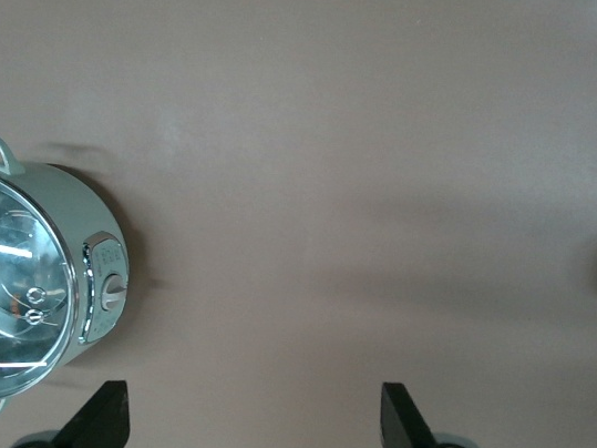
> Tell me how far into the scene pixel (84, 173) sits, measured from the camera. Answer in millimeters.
Pixel (84, 173) sits about 526 mm away.
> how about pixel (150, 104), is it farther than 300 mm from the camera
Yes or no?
yes
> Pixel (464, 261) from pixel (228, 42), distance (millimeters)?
Somewhere around 379 mm.
